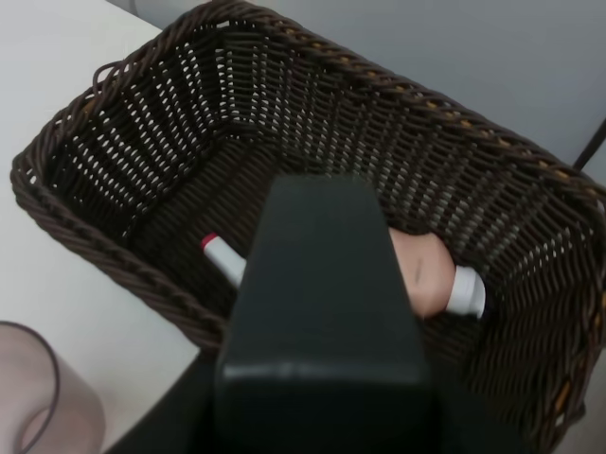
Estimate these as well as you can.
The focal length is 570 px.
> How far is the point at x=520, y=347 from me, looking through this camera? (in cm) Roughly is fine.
31 centimetres.
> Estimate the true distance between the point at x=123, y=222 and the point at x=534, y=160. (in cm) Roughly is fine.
25 centimetres.
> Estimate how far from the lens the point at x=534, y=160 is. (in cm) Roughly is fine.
31 centimetres.
